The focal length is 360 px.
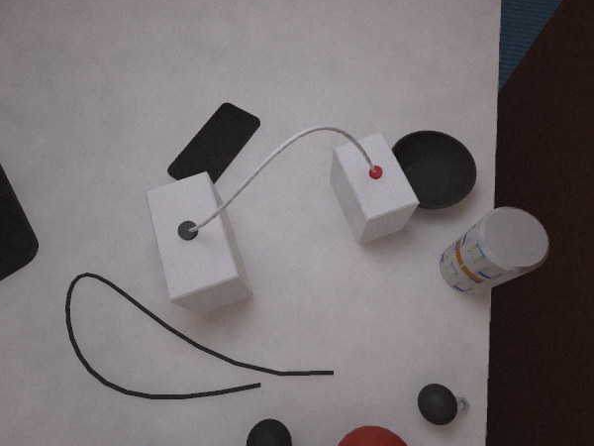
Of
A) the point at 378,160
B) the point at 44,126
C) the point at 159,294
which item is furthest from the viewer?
the point at 44,126

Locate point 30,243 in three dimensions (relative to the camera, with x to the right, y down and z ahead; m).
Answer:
(-0.347, 0.026, 0.478)

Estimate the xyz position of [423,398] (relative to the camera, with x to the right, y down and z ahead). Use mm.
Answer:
(132, 183, 378)

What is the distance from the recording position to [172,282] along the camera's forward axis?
357mm

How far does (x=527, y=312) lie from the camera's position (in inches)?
36.91

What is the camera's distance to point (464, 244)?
0.38 meters

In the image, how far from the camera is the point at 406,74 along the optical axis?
57.0 cm

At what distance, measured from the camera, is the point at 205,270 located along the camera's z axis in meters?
0.36

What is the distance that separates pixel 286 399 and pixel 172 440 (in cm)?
13.0

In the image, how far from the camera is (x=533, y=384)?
85.4 centimetres

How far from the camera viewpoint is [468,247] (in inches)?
14.51

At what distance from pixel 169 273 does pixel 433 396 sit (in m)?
0.29

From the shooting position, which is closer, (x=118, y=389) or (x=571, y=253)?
(x=118, y=389)

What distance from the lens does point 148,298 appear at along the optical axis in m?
0.46

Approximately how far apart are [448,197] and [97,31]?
2.077 feet

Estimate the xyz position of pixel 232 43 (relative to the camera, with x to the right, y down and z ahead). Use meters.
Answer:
(-0.108, -0.298, 0.606)

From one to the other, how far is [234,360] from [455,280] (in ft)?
0.90

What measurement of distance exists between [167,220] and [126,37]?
420 millimetres

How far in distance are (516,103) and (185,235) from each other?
4.314 ft

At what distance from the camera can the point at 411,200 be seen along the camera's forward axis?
0.40 meters

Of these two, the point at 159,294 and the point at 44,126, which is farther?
the point at 44,126

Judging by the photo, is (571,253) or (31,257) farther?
(571,253)

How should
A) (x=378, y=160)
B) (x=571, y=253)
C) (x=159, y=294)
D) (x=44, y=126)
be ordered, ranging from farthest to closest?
(x=571, y=253), (x=44, y=126), (x=159, y=294), (x=378, y=160)
